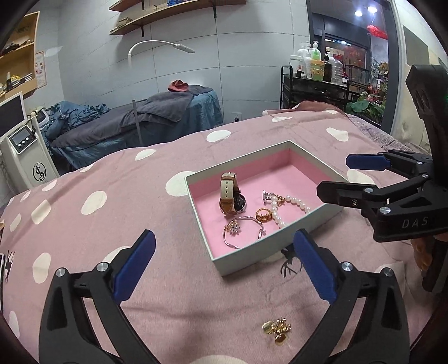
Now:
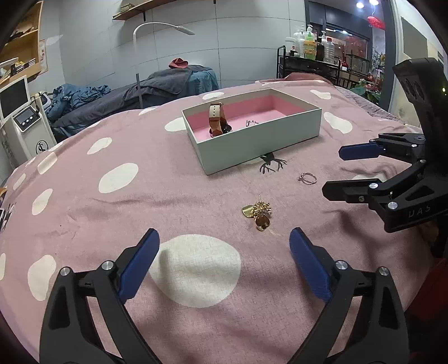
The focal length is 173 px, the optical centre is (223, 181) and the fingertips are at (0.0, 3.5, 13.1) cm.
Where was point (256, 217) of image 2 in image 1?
[275, 335]
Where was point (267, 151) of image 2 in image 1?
[288, 243]
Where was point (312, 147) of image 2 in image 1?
[336, 231]
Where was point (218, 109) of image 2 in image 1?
[231, 186]
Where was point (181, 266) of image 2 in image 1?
out of view
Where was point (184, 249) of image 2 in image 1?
out of view
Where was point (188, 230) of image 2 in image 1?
[210, 349]
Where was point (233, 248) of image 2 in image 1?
out of view
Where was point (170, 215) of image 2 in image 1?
[189, 331]
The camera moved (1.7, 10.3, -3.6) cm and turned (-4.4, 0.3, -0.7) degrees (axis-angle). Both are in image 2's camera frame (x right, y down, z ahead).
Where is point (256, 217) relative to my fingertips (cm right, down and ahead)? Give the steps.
In image 1: (275, 335)
Lens distortion: too large to triangulate
Depth by eye ~ 15.6 cm
Right of the camera ~ 3.0 cm
Down from the camera ~ 3.4 cm
Offset = (right, down, depth) - fingertips = (3.0, 3.4, 15.6) - (0.0, 3.5, 13.1) = (3.0, -0.1, 2.5) cm
If I closed now, would that point be between the fingertips? no
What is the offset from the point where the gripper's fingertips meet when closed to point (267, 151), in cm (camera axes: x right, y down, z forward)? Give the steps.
In image 1: (288, 243)
Lens distortion: too large to triangulate
Depth by eye ~ 23.1 cm
Right of the camera ~ 6.0 cm
Down from the camera ~ -4.1 cm
Offset = (right, down, depth) - fingertips = (6.0, -4.1, 23.1) - (0.0, 3.5, 13.1) = (6.0, -7.6, 10.0) cm
If I closed now, would that point be between the fingertips? no
